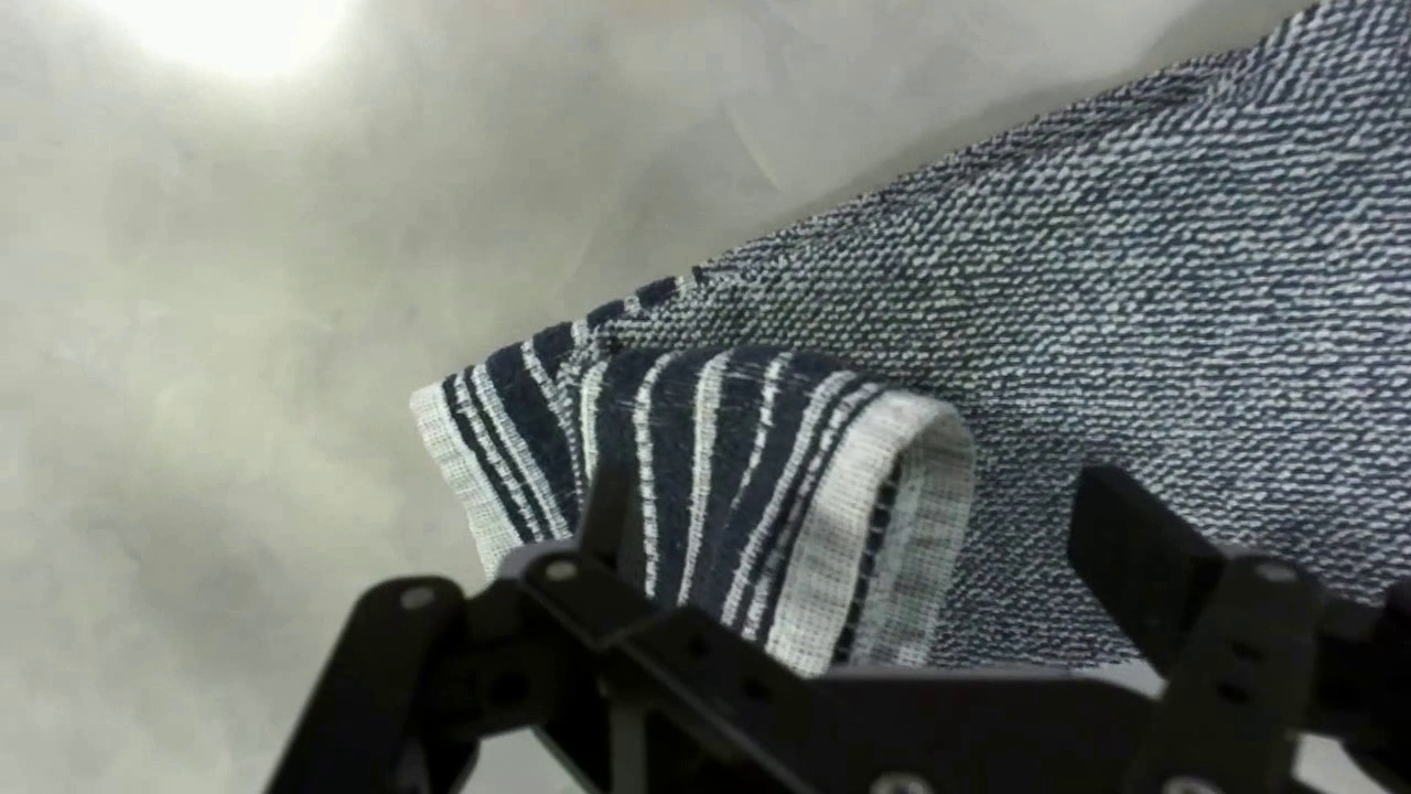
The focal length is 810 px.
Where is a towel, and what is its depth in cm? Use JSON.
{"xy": [1109, 293], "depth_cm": 23.3}
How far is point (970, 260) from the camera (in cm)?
23.9
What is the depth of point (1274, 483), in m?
0.236
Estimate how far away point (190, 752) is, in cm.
37.5
